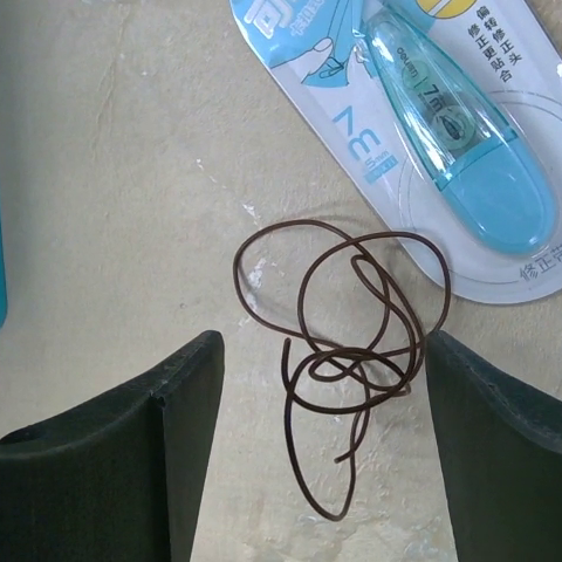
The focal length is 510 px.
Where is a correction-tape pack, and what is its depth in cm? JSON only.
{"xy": [427, 84], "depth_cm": 15.0}
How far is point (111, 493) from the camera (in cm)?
7.3
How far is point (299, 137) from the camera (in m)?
0.186
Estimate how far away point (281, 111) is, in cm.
18.6
